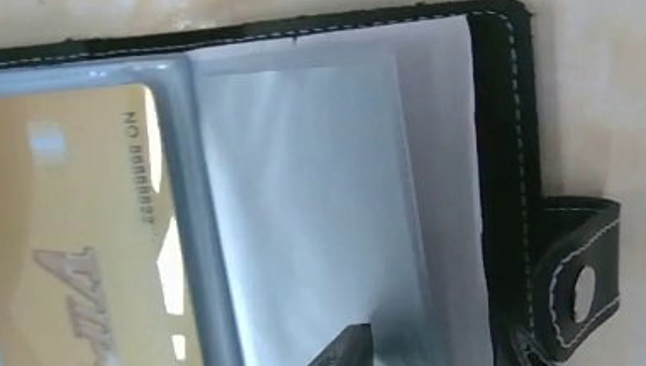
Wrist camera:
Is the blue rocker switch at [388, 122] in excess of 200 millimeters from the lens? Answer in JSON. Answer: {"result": null}
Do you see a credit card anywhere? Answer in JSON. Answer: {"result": true}
